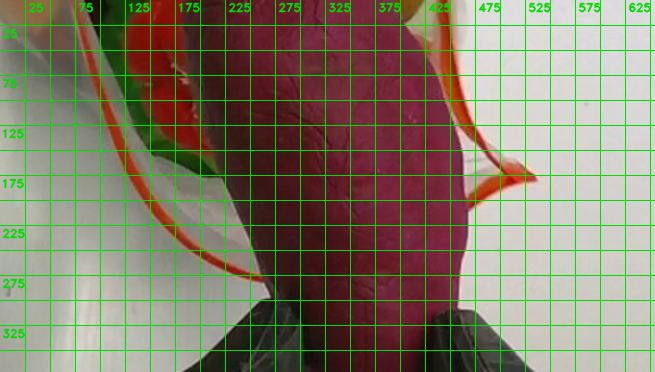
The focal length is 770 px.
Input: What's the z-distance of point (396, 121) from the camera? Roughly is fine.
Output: Roughly 135 mm.
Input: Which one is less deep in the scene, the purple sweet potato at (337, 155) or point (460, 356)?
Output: Point (460, 356).
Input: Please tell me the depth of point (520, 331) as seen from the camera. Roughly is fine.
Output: Roughly 484 mm.
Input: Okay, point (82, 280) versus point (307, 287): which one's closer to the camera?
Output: Point (307, 287).
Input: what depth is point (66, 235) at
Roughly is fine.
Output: Roughly 365 mm.
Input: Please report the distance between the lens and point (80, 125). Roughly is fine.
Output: Roughly 374 mm.
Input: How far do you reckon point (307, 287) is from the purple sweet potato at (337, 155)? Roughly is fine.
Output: Roughly 26 mm.
